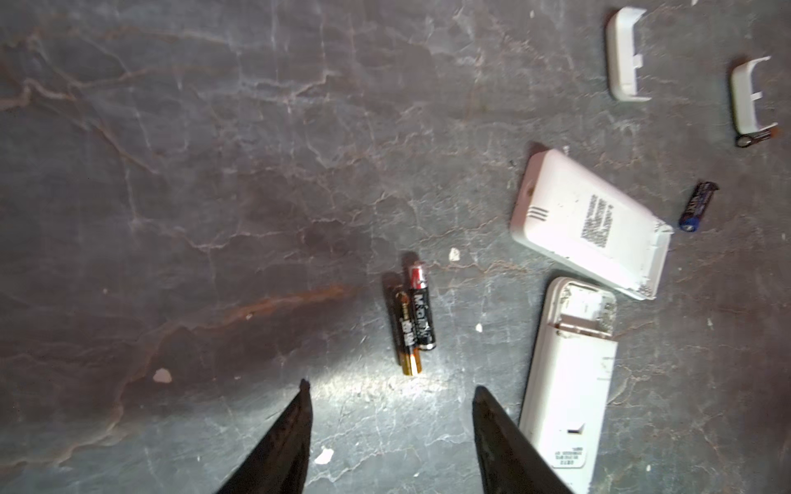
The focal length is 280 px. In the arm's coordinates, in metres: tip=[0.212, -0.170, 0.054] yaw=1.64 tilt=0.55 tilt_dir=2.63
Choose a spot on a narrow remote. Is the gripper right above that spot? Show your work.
Narrow remote: pixel (569, 385)
Going straight down, the gripper lands at: (358, 351)
Offset right in the picture: about 0.123 m
Offset up in the picture: about -0.029 m
Picture right, in the arm's axes = (cos(yaw), sin(yaw)) = (cos(1.64), sin(1.64)) = (-0.069, 0.998)
Picture up, in the arm's axes = (-sin(yaw), cos(yaw)) = (-0.998, -0.069)
Move = offset right * picture right + offset up * picture up = 0.123 * (-0.069, 0.998) + (-0.029) * (-0.998, -0.069) = (0.020, 0.125) m
Goal = tip + move = (0.212, -0.170) + (0.020, 0.125) = (0.232, -0.045) m
Distance to move = sqrt(0.020^2 + 0.125^2) = 0.127 m
Lined up (within 0.02 m)? 0.127 >= 0.02, so no
